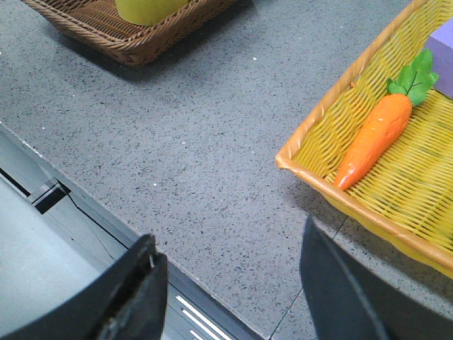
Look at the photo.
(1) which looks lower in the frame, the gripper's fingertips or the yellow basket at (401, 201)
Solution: The gripper's fingertips
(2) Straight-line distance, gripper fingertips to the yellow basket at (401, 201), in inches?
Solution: Around 11.2 inches
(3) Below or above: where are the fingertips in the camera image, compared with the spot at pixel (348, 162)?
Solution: Below
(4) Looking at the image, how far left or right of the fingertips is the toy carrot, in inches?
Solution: Right: 6.4 inches
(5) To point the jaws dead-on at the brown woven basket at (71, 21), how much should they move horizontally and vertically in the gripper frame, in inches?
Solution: Left: 7.7 inches / up: 3.2 inches
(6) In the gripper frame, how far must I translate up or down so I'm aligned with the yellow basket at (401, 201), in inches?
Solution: Down: 3.4 inches
